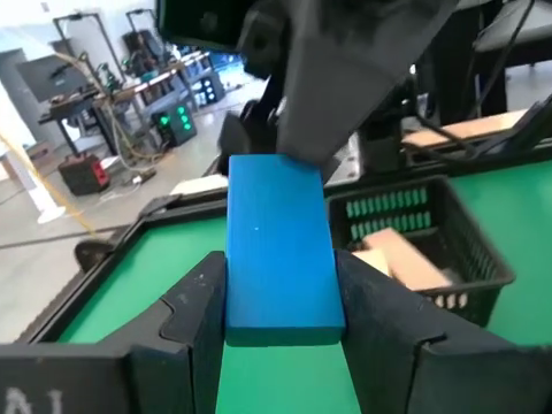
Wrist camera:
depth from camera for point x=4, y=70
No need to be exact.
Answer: Around 4.38 meters.
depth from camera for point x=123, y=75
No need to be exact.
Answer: Around 4.80 meters.
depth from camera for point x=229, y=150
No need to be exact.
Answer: Around 0.19 meters.
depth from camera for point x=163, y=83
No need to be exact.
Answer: Around 4.97 meters.
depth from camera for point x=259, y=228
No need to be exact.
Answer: Around 0.11 meters.
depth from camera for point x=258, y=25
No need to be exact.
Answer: Around 0.17 meters.
